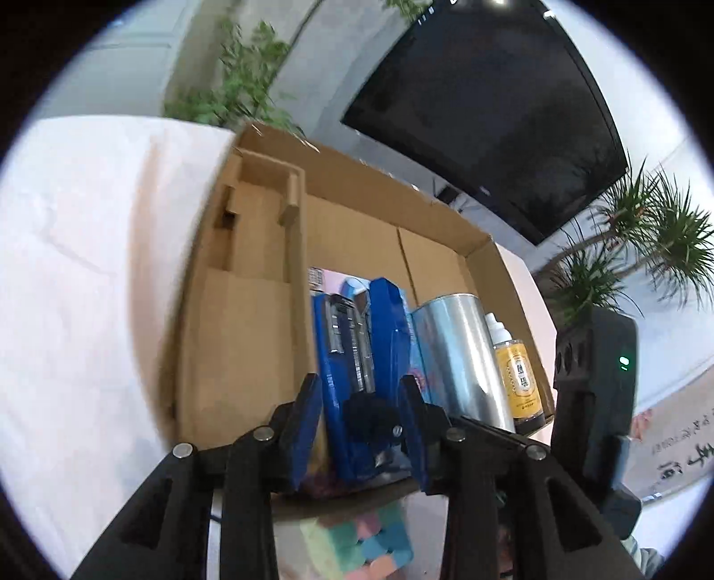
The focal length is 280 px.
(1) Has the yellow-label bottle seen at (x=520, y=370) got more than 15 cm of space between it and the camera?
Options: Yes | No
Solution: Yes
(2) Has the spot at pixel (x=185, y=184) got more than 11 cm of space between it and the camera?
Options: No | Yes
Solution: Yes
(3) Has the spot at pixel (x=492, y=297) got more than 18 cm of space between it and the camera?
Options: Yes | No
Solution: Yes
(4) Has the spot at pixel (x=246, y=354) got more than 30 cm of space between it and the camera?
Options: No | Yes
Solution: No
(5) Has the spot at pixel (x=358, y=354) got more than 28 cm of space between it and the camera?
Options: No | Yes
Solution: No
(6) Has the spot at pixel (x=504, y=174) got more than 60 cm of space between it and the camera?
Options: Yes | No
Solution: Yes
